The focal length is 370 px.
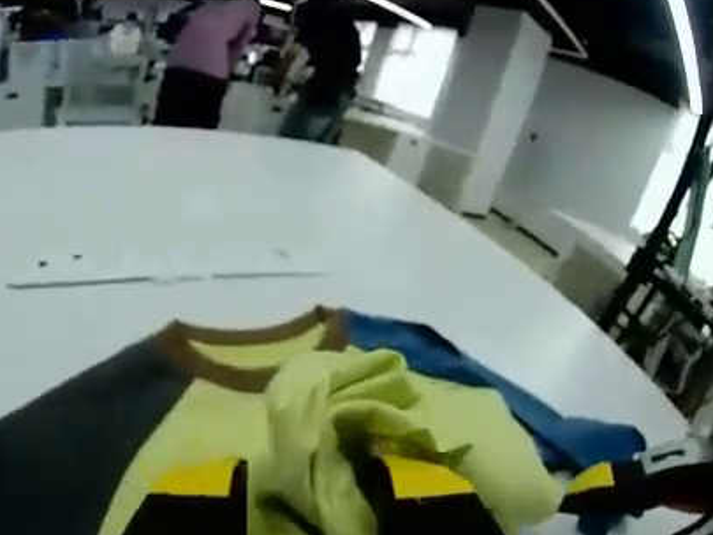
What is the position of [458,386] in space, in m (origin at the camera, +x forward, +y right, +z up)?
(0.270, 0.080, -0.089)

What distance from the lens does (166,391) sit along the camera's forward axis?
0.604ft

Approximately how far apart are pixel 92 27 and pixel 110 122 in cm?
175.2

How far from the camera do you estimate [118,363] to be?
0.617 feet

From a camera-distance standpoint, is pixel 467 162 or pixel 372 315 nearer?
pixel 372 315

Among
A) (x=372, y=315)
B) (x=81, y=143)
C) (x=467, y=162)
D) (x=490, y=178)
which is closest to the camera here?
(x=372, y=315)

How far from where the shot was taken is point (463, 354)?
1.046 feet

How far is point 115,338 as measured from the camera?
20.4cm

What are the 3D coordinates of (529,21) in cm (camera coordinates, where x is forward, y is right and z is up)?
(329.1, 207.0, 285.4)

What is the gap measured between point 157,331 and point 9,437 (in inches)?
4.93

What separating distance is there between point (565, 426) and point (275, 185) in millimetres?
498

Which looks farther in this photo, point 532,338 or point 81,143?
point 81,143

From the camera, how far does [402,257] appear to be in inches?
18.56

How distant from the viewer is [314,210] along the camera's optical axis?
0.52m

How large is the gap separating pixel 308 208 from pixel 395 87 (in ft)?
17.86

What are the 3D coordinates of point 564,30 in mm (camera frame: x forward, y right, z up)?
(3188, 2486, 2775)

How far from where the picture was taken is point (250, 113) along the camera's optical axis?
2098 millimetres

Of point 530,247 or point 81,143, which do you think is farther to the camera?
point 530,247

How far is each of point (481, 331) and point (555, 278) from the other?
6.560ft

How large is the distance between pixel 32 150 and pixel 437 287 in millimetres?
671

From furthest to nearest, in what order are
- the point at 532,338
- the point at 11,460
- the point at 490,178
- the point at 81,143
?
1. the point at 490,178
2. the point at 81,143
3. the point at 532,338
4. the point at 11,460

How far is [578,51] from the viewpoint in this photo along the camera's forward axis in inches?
141.66

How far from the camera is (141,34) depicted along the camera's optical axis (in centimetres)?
399.8
